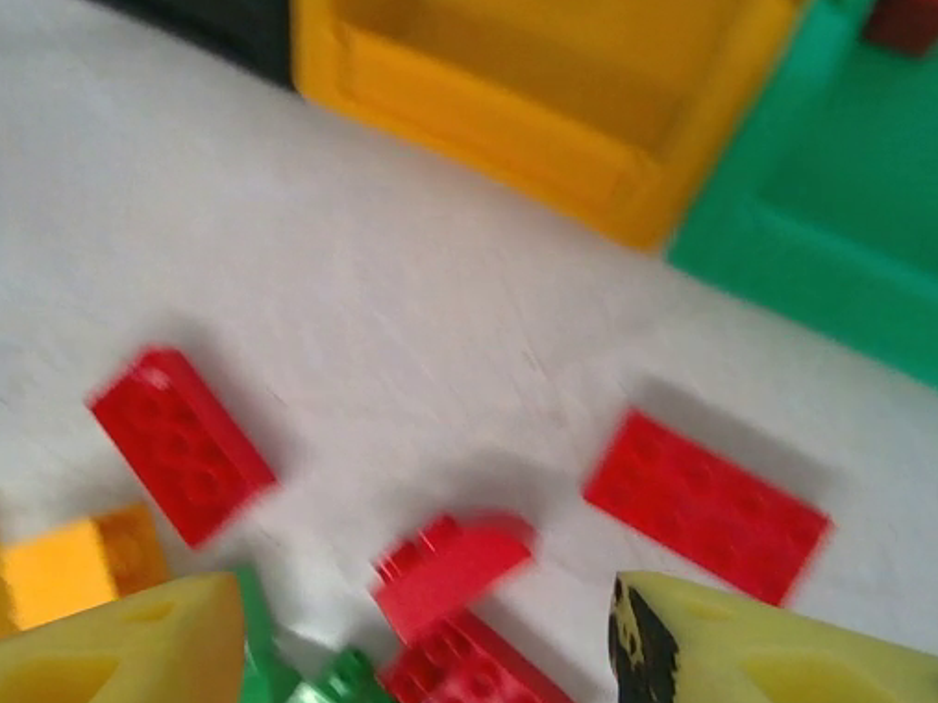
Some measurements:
Query: Is the orange bin seen at <592, 84> sitting left or right of the red lego seen at <189, 454> in the photo? Return JSON.
Result: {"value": "right"}
Query: Does the red lego seen at <189, 454> come in wider than 55 mm? Return JSON.
Result: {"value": false}
Query: To drag the orange bin seen at <592, 84> across to the red lego seen at <189, 454>, does it go up or down in the image? Return JSON.
Result: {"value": "down"}
